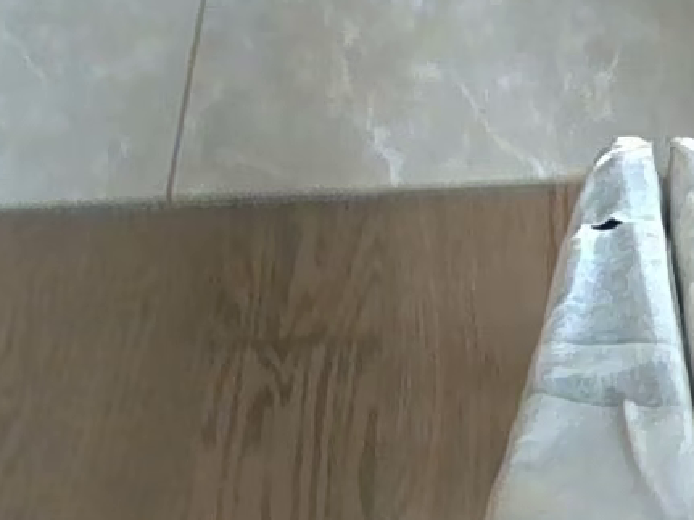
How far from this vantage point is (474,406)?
0.77m

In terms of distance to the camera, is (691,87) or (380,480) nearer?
(380,480)

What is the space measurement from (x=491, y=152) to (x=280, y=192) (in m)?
0.18

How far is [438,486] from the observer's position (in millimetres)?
747

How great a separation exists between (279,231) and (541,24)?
298 millimetres

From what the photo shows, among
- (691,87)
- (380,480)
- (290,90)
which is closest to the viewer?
(380,480)

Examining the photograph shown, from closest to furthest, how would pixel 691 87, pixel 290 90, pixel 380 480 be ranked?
pixel 380 480, pixel 691 87, pixel 290 90

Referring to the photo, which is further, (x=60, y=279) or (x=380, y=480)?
(x=60, y=279)

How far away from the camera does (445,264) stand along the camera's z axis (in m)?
0.83

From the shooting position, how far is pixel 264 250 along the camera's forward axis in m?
0.87

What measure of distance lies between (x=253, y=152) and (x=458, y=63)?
192 mm

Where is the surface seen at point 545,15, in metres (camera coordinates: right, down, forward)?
(0.178, -0.221, 0.931)

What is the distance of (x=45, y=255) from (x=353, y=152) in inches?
10.08

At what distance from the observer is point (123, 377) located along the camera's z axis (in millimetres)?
837

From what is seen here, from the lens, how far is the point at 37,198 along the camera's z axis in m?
0.93

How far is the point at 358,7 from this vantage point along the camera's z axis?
0.98m

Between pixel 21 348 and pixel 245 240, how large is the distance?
18.3 cm

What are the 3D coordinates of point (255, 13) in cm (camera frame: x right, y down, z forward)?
(-8.0, -22.6, 99.3)

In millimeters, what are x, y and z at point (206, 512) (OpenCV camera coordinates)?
(-93, 177, 773)

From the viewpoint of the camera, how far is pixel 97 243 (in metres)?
0.90

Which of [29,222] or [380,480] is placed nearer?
[380,480]

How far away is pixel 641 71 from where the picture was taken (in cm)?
88.0

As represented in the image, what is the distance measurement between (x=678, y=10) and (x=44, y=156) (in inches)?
22.23
